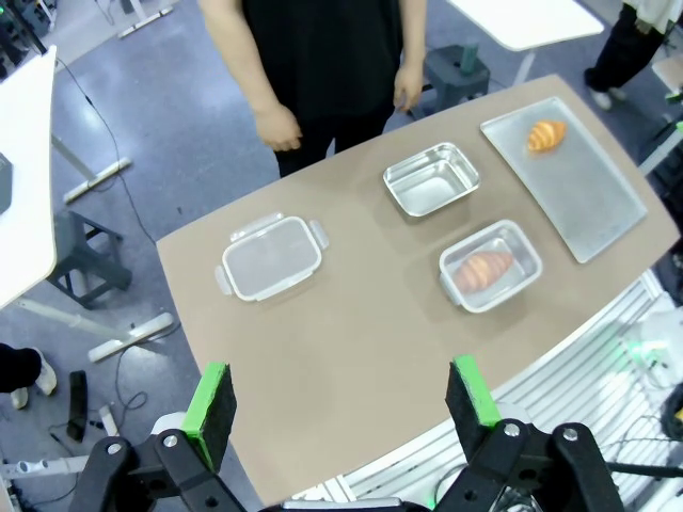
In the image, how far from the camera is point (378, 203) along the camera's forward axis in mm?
806

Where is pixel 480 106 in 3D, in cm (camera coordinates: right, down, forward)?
(35.8, -40.0, 89.6)

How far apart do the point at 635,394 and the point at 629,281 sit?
12.56 inches

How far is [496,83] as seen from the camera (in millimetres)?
2041

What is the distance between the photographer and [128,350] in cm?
161.0

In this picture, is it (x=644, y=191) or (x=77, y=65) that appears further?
(x=77, y=65)

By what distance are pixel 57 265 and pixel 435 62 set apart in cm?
188.5

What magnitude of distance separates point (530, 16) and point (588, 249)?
891 millimetres

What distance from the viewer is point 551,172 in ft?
2.700

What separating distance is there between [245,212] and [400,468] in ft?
2.120

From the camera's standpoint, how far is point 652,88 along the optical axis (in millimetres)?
2068

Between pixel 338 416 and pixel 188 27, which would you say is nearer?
pixel 338 416

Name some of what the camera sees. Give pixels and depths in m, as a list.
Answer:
- loose lid (272, 257): 0.766 m

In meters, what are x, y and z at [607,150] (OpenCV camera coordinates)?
(0.726, -0.302, 0.848)

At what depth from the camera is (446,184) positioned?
0.821m

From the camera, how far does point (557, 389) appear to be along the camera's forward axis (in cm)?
78.5

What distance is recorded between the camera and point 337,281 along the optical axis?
752 millimetres

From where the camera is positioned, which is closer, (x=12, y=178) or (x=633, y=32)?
(x=12, y=178)
